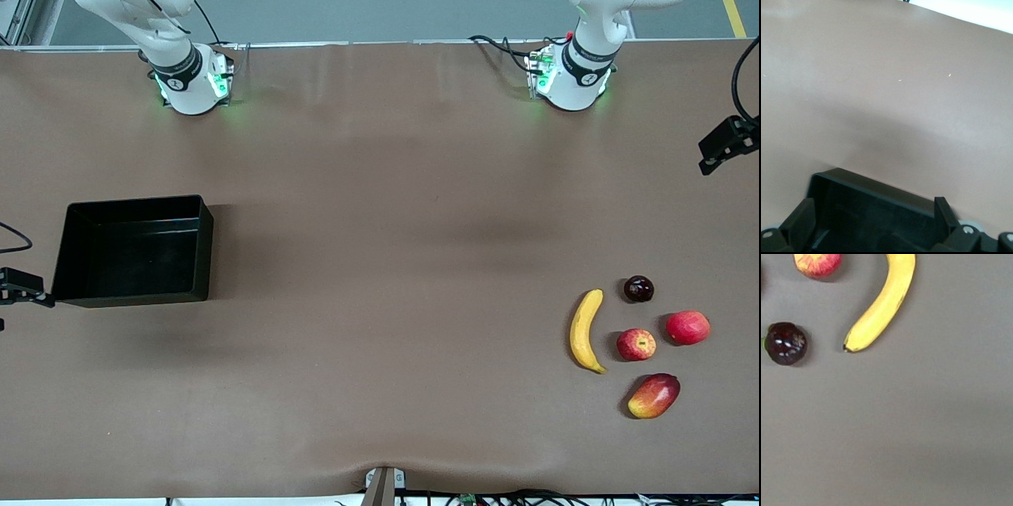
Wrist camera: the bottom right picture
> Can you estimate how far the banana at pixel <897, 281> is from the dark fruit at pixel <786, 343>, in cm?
17.2 cm
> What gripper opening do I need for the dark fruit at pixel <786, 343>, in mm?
59 mm
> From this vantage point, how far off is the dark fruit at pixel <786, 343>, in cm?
57.7 cm
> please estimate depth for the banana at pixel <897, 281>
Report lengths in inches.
22.5 in
